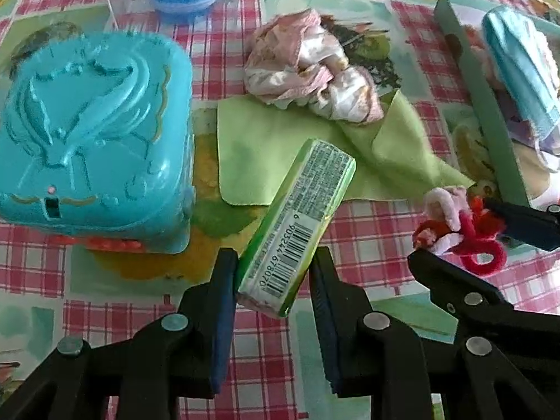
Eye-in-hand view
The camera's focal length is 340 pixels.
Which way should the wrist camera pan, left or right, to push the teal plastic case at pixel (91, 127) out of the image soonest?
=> Right
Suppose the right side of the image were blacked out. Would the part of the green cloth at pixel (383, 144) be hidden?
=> Yes
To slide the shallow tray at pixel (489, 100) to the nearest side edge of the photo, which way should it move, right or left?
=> Right
